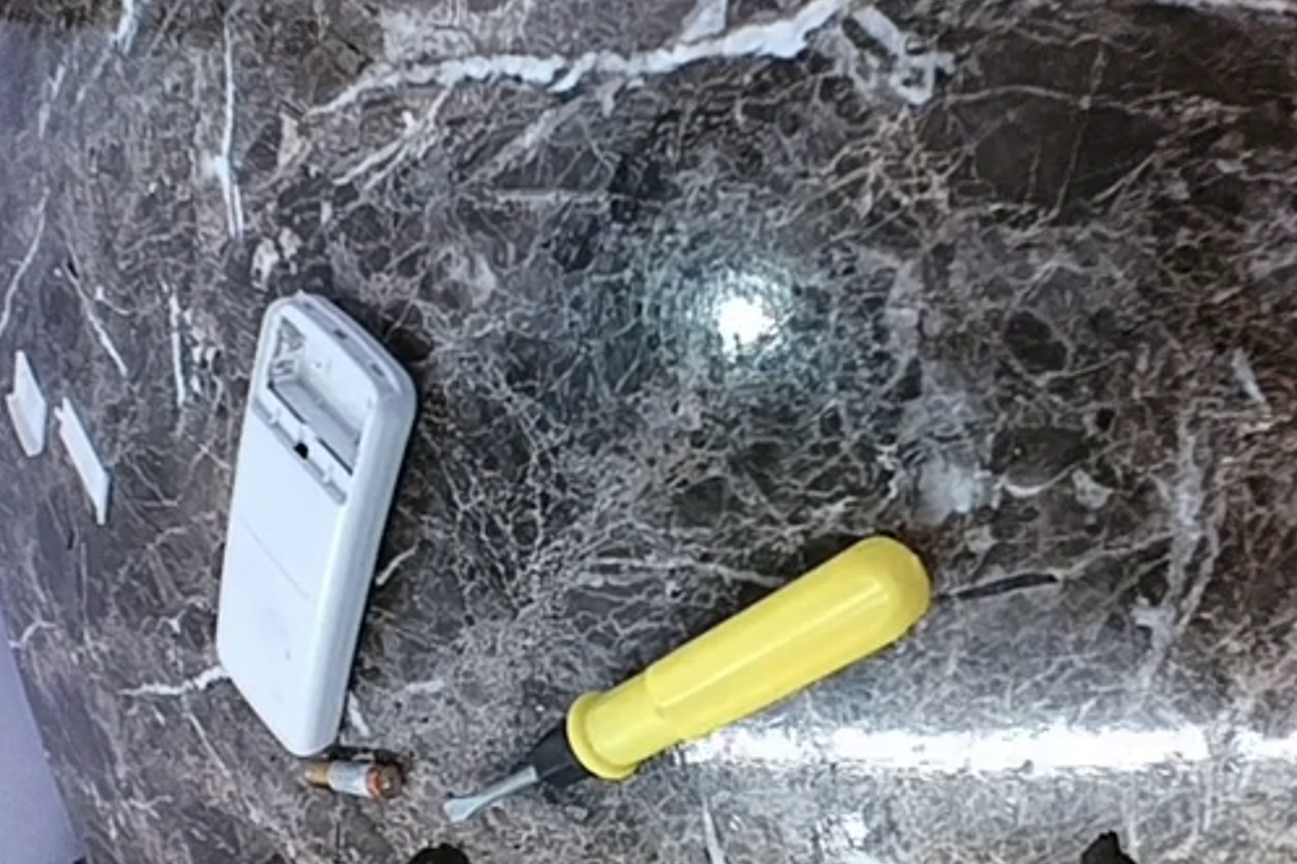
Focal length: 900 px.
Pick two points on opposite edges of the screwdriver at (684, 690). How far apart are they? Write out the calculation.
Real size ≈ 1.7 cm
Endpoints: (665, 655), (708, 733)
Apparent size = sqrt((708 - 665)^2 + (733 - 655)^2) = 89 px
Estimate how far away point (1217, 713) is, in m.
0.13
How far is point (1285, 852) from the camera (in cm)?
12.8
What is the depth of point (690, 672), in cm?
15.8
